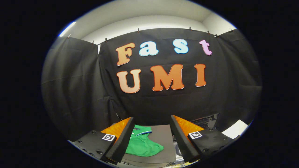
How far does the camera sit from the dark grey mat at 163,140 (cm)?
Roughly 29 centimetres.
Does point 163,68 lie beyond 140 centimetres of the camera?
No.
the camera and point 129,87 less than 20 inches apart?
No.
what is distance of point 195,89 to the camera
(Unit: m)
Roughly 0.85 metres.
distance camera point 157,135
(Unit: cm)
Roughly 34 centimetres.
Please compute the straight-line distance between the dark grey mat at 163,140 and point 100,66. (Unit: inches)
Roughly 44 inches.
